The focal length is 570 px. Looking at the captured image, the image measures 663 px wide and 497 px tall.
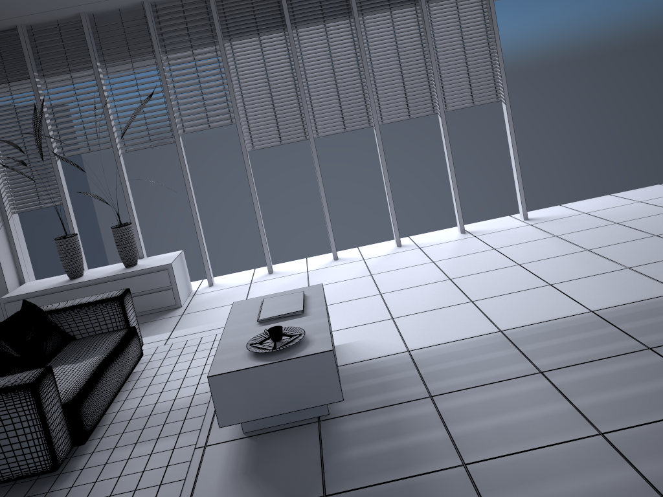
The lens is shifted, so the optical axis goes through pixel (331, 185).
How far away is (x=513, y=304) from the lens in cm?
402

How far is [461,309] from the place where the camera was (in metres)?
4.12

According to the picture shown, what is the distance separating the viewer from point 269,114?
614cm

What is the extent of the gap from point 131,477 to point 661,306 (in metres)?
3.18

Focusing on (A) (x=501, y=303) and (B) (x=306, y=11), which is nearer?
(A) (x=501, y=303)

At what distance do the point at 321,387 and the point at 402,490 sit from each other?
710 mm

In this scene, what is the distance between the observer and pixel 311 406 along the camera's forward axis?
2922mm

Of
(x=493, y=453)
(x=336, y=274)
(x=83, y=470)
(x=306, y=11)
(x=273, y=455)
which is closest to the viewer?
(x=493, y=453)

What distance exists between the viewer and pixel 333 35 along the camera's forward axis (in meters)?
6.09

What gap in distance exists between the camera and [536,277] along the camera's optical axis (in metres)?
4.46

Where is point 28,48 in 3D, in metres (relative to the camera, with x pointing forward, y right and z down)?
(5.82, -3.09, -1.40)

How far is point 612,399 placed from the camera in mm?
2667

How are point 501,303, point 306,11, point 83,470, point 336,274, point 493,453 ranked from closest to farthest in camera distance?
point 493,453
point 83,470
point 501,303
point 336,274
point 306,11

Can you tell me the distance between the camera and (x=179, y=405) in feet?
11.4

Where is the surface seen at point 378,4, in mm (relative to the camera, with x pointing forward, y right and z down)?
(6072, 499, -1918)

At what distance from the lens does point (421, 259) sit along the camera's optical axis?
5575mm

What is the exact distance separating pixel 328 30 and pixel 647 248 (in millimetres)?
3672

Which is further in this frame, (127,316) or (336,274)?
(336,274)

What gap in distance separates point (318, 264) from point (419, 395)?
10.5 feet

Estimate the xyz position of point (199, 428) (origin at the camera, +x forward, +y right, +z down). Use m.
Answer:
(3.16, -0.73, 1.35)

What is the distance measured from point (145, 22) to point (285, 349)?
167 inches

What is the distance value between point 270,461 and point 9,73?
528 cm

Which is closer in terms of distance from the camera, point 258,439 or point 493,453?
point 493,453
